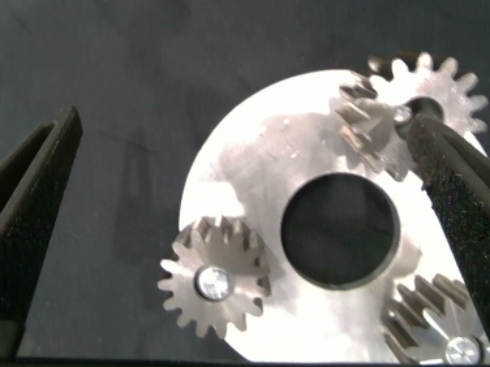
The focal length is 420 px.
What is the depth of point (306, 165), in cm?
17.4
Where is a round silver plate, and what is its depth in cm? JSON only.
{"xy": [275, 146], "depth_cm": 17.3}
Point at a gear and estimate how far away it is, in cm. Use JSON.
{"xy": [216, 285], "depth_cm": 15.7}
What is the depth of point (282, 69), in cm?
19.0
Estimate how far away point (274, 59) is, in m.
0.190
